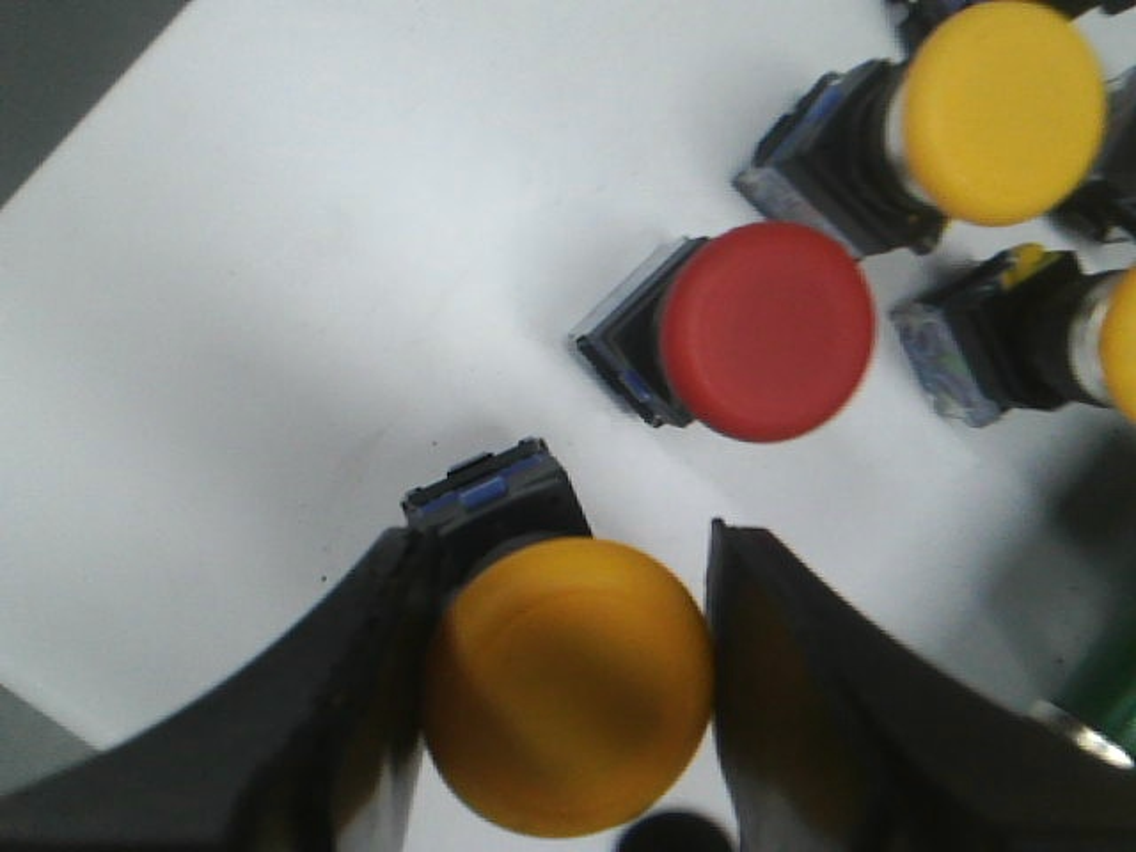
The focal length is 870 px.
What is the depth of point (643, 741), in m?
0.11
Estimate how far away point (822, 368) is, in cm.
14.8
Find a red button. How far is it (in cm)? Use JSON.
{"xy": [767, 329], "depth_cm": 14.5}
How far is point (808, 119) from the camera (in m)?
0.19
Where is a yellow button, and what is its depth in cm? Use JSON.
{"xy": [565, 702], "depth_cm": 10.5}
